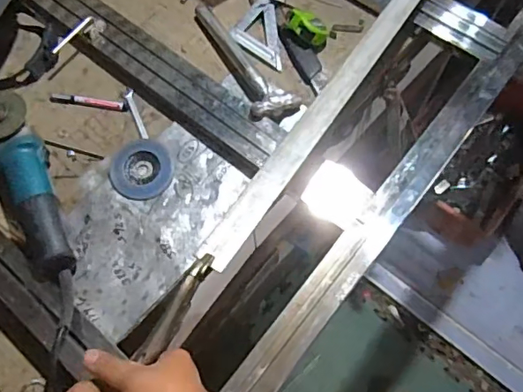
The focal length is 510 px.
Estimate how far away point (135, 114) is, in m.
0.852
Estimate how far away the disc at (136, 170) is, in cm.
80.3
